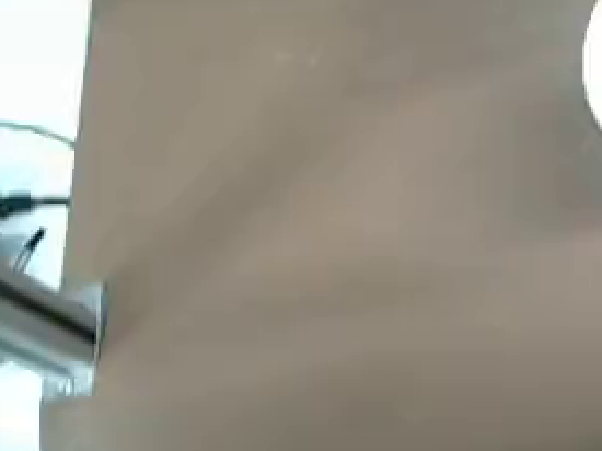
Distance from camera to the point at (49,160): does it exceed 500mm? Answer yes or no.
yes
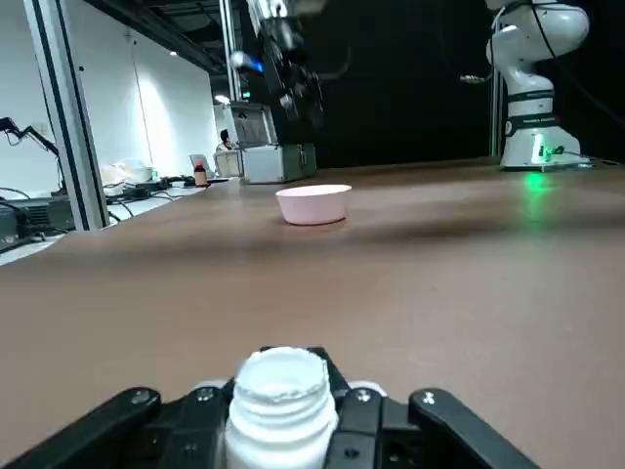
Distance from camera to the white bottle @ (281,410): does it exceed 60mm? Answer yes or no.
yes
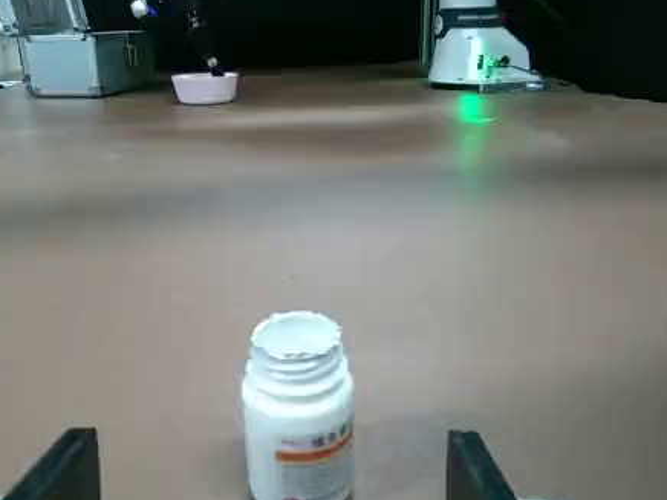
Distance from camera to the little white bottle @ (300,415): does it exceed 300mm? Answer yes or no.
no
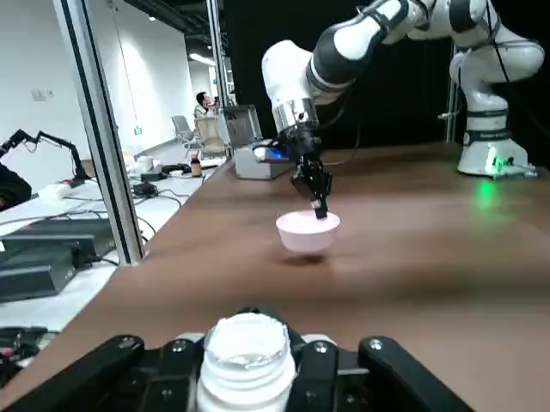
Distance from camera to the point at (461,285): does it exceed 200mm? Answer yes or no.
yes
